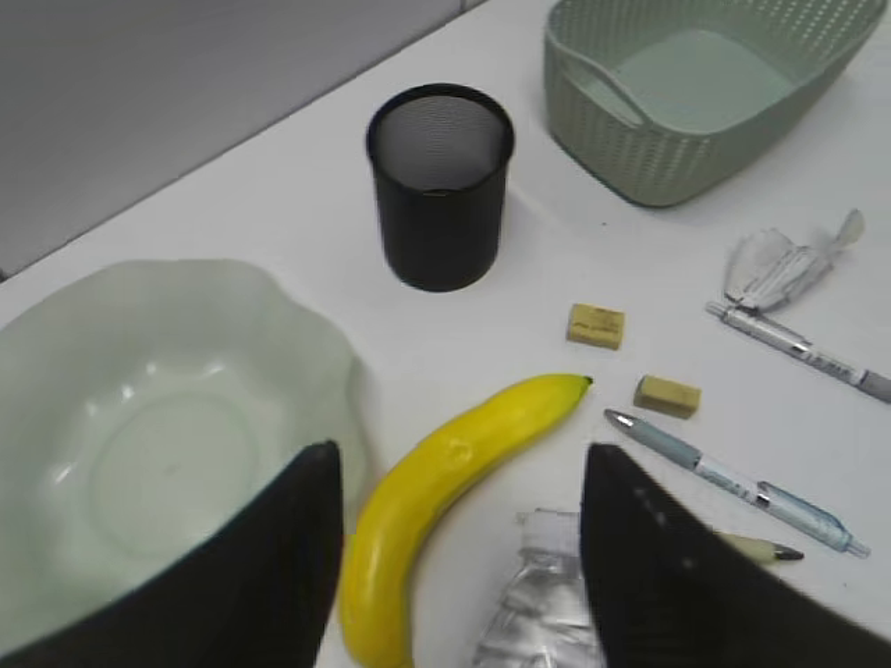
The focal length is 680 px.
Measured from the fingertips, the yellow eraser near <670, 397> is 291 millimetres away.
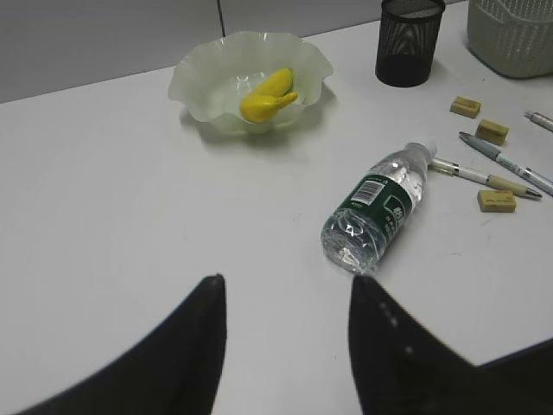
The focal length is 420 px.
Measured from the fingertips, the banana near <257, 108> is 386 millimetres away.
